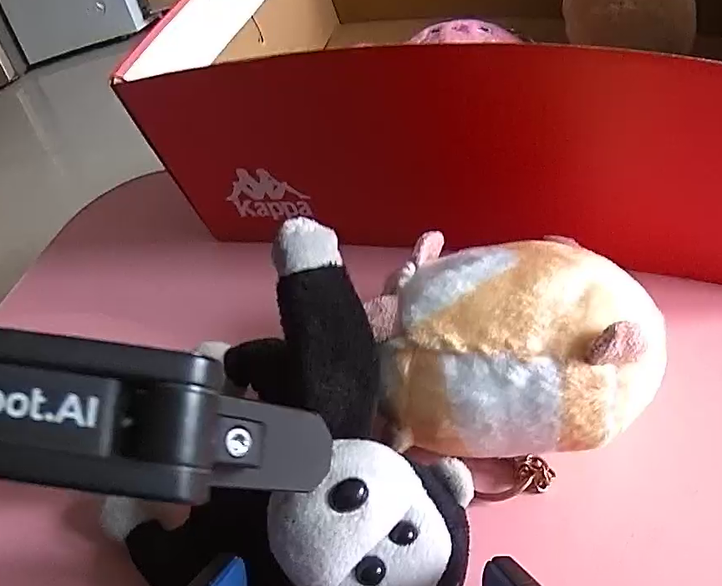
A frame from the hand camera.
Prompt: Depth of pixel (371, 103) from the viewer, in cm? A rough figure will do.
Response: Approximately 23 cm.

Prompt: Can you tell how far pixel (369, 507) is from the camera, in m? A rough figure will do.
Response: Roughly 0.13 m.

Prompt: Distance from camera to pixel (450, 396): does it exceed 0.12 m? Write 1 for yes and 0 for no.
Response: 1

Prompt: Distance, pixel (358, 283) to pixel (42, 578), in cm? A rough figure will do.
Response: Looks like 19 cm.

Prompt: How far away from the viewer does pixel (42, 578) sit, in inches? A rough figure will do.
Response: Its depth is about 8 in.

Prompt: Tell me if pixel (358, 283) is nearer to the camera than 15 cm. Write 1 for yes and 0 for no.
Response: 0

